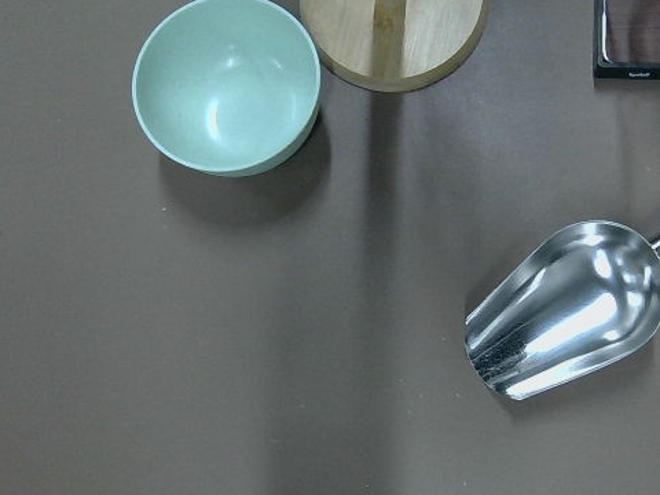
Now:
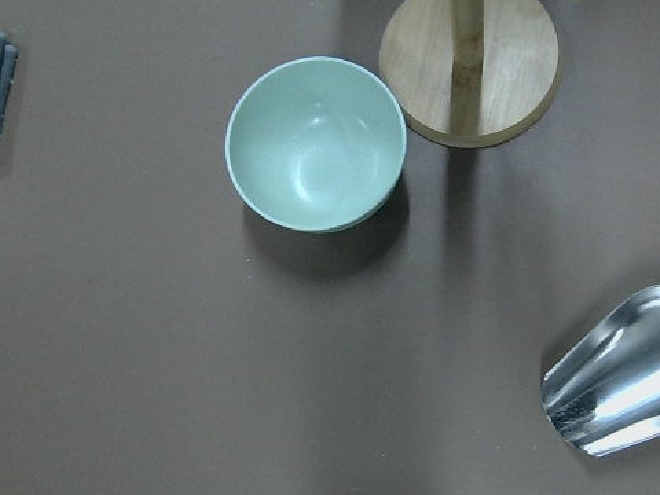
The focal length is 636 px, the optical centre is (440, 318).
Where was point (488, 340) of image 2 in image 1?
[412, 286]
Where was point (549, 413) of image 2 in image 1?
[471, 358]
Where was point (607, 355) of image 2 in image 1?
[529, 296]
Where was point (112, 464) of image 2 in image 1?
[22, 420]
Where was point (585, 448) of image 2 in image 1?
[507, 392]
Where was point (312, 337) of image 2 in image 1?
[230, 286]
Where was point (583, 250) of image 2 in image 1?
[508, 194]
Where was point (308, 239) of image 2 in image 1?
[226, 187]
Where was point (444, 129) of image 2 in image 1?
[366, 72]
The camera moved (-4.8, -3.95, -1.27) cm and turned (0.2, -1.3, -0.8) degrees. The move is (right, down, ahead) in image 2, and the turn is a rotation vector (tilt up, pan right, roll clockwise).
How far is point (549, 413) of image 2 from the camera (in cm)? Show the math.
Same point in image 1: (471, 358)
Lens distortion: small
Corrected for the turn = (471, 358) rotated by (-0.2, 1.3, 0.8) degrees = (485, 361)
Disparity in x = 485 − 549 = -64 px
Pixels from centre = 485 − 440 = 45 px
Depth = (focal length × move right − pixels from centre × move ahead) / disparity = (636 × (-4.8) − 45 × (-1.27)) / (-64) = (-3052.8 − (-57.15)) / (-64) = -2995.65 / (-64) = 46.8 cm
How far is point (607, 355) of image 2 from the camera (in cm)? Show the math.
Same point in image 1: (529, 296)
Lens distortion: small
Corrected for the turn = (529, 296) rotated by (-0.2, 1.3, 0.8) degrees = (544, 300)
Disparity in x = 544 − 607 = -63 px
Pixels from centre = 544 − 440 = 104 px
Depth = (focal length × move right − pixels from centre × move ahead) / disparity = (636 × (-4.8) − 104 × (-1.27)) / (-63) = (-3052.8 − (-132.08)) / (-63) = -2920.72 / (-63) = 46.4 cm
